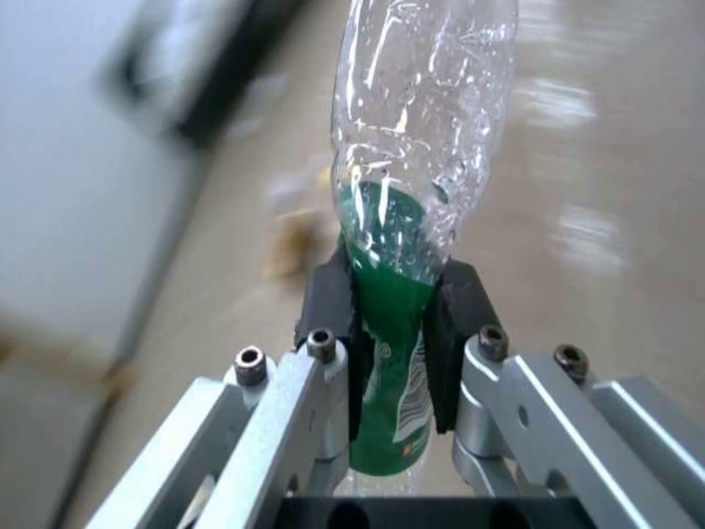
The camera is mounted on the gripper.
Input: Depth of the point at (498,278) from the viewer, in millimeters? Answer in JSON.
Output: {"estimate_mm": 371}
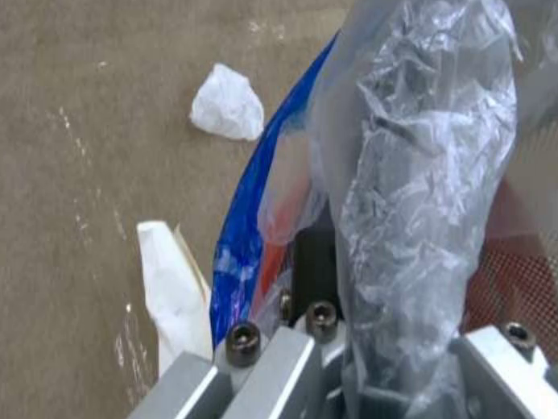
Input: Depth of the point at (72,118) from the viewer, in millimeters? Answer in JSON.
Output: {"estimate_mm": 496}
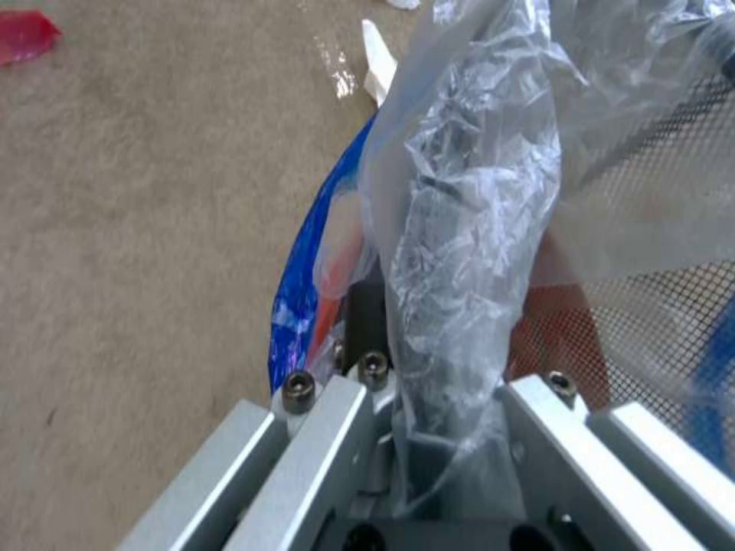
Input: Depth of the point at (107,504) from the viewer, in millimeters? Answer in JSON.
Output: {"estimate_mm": 348}
